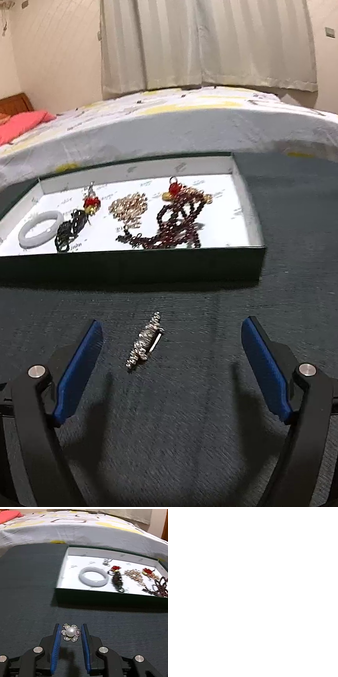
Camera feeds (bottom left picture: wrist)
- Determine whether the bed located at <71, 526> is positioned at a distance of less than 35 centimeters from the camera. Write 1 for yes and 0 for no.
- 0
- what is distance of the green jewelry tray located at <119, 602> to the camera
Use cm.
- Around 20.4 centimeters.
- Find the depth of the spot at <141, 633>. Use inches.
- Around 6.9 inches.
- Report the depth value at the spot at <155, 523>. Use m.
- Around 1.559 meters.
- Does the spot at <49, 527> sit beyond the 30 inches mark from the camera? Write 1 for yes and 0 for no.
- 0
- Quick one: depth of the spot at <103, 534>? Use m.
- Around 0.509 meters.
